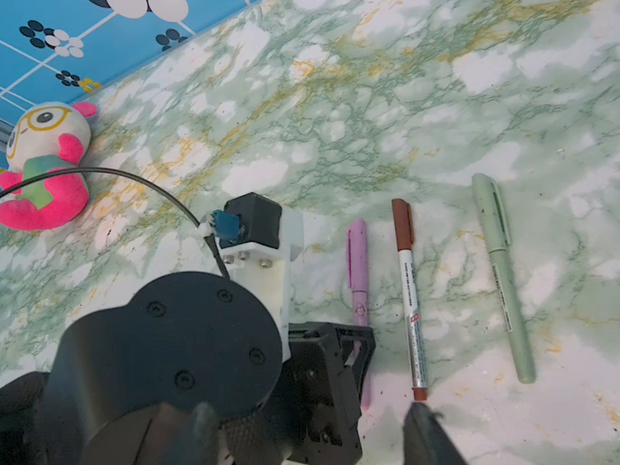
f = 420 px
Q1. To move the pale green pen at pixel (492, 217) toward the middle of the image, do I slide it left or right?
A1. Left.

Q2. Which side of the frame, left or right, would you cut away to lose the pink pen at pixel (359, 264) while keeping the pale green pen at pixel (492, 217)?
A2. Left.

